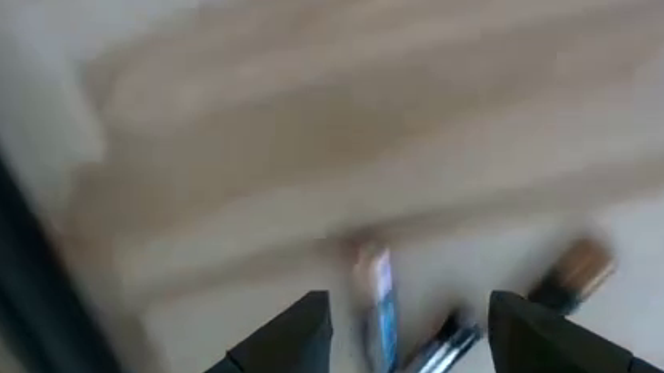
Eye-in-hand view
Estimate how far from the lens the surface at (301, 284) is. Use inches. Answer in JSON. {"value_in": 7.4}
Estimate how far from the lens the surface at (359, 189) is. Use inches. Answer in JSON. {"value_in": 6.8}
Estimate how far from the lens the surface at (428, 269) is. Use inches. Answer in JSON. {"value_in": 7.2}
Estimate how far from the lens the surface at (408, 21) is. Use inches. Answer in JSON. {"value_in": 6.0}
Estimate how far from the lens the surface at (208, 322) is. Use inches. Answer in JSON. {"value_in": 7.8}
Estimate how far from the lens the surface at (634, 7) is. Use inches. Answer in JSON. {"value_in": 5.7}
